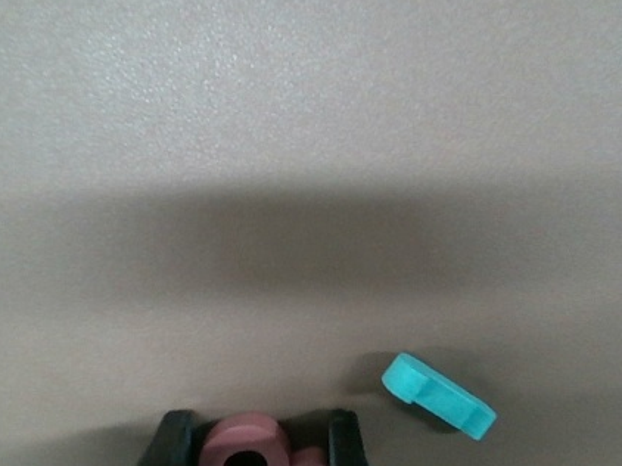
Moving sideways at a steady speed, the teal letter would exit the picture slowest by heading which way, left or right?
Left.
Imagine wiping the image blank with a sideways stroke beginning at the left border. Does the teal letter vanish ahead of the centre point?
No.
